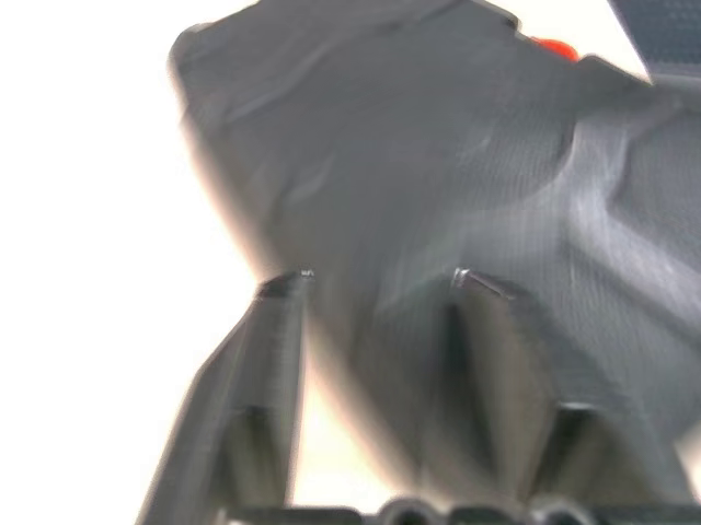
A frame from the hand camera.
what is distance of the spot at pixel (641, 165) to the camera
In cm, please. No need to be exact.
Seen from the camera, the spot at pixel (641, 165) lies at a depth of 12 cm.
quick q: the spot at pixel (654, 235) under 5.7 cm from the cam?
no
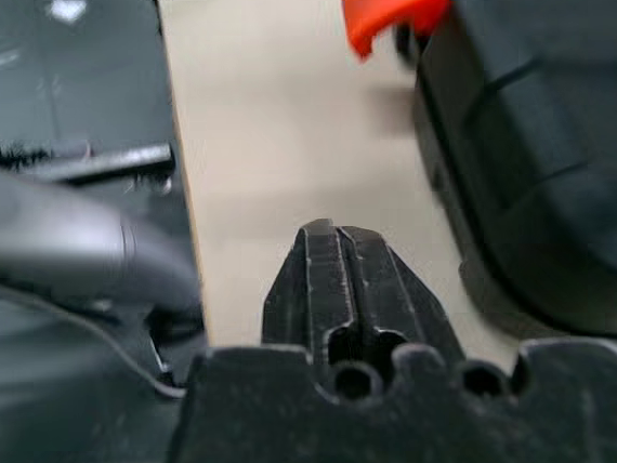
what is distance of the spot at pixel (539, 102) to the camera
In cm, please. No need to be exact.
Seen from the camera, the spot at pixel (539, 102) lies at a depth of 11 cm.
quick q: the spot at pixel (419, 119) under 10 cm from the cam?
no
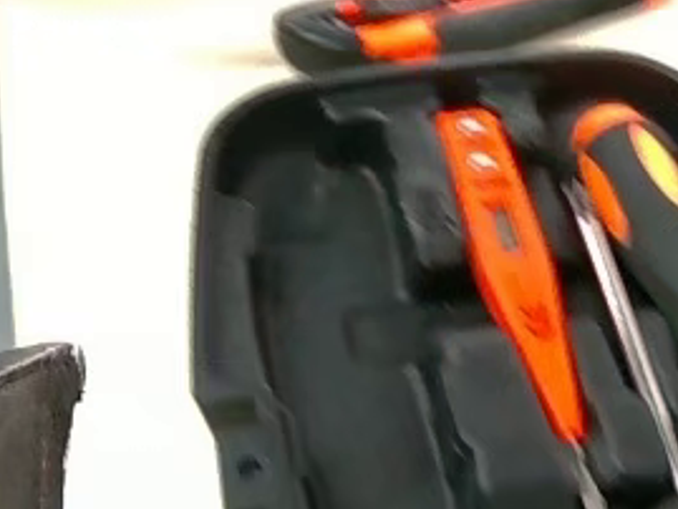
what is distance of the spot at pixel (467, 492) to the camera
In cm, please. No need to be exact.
Seen from the camera, the spot at pixel (467, 492) lies at a depth of 21 cm.
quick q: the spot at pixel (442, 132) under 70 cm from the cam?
yes
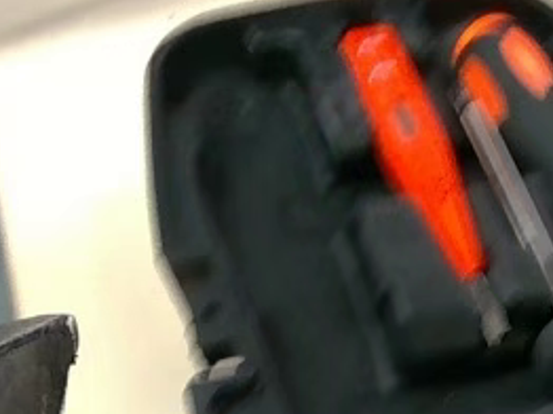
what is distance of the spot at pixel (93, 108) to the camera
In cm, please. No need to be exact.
Seen from the camera, the spot at pixel (93, 108) lies at a depth of 30 cm.
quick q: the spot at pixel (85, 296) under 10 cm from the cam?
no
